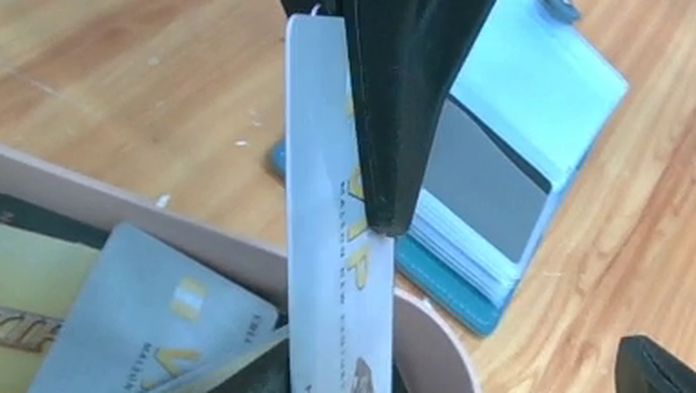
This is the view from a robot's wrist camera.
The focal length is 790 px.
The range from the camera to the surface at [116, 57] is 28 cm.
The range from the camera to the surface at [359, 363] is 15 cm.
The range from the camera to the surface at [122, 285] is 22 cm.
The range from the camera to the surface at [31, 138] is 26 cm.
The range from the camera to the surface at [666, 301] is 34 cm.
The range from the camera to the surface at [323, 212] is 13 cm.
